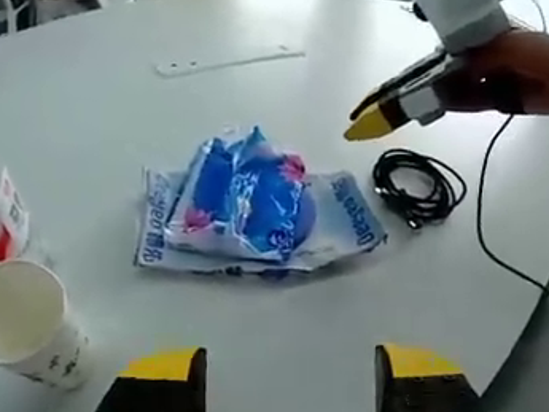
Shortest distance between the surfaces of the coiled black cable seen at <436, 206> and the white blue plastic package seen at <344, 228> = 0.033 metres
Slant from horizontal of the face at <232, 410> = 0°
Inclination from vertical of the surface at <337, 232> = 73°
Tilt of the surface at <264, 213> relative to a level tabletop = 4°
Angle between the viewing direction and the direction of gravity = 44°
